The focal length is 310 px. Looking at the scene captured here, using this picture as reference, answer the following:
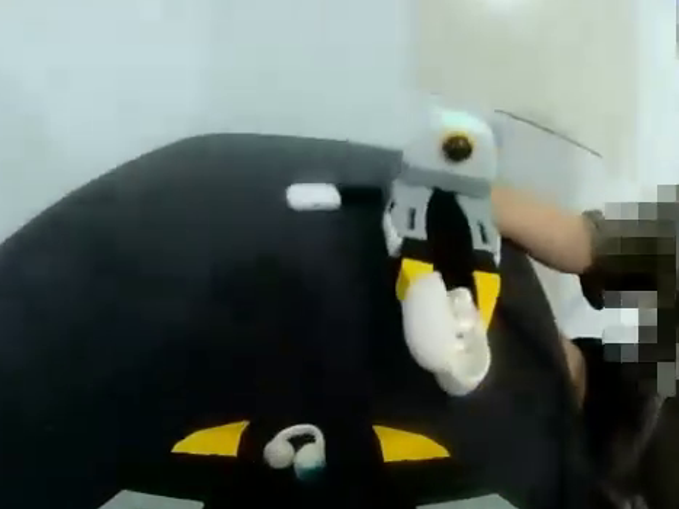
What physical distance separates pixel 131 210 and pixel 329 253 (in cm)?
25.4

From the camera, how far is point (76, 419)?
3.93 inches

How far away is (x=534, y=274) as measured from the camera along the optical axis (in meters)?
0.270

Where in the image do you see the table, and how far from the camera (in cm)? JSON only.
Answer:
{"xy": [55, 335], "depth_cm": 14.2}

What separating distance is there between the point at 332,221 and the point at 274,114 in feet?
1.660

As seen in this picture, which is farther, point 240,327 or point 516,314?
point 516,314

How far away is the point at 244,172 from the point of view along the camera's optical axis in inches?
16.82

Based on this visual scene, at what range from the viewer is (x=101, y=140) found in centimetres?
42.4

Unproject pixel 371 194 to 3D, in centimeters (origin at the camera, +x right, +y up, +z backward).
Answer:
(4.1, 7.6, -38.1)

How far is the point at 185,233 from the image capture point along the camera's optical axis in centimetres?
26.7

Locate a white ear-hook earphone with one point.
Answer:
(295, 448)

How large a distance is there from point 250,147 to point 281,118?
0.174m

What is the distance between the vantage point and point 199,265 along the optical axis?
0.745 ft

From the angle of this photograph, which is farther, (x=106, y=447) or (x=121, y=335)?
(x=121, y=335)

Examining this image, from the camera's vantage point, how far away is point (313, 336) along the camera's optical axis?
0.585ft

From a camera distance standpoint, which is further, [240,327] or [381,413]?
[240,327]

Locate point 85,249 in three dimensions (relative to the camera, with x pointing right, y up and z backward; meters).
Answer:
(-0.255, 0.013, -0.233)

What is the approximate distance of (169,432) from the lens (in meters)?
0.111

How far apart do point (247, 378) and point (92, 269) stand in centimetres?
19.0
